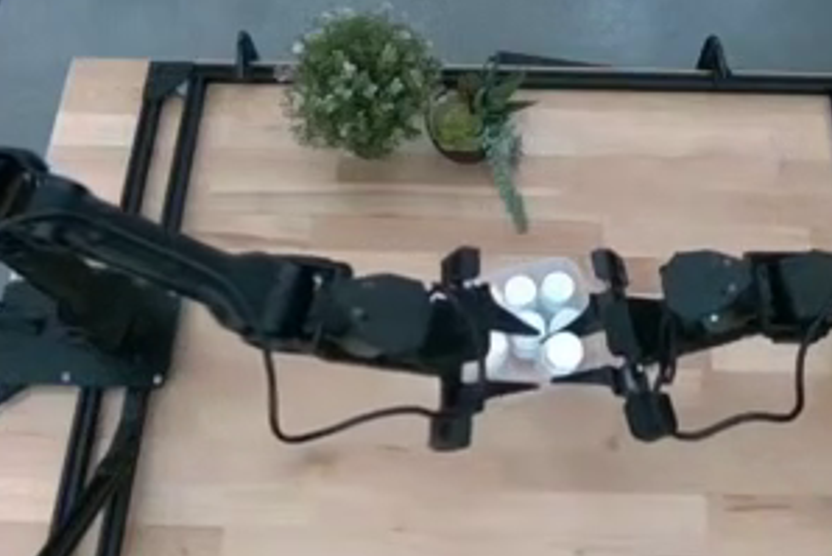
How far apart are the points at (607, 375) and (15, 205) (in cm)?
53.7
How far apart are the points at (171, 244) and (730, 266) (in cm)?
45.8
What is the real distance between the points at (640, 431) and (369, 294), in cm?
29.9
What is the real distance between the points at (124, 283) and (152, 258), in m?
0.248
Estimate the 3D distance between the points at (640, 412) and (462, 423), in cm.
17.4
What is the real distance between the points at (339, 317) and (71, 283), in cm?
30.6
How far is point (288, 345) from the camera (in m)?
0.721
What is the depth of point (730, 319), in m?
0.781
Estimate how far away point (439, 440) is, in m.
0.766
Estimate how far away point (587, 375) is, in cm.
87.0
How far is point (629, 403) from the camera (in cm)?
82.8
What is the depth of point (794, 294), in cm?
79.4
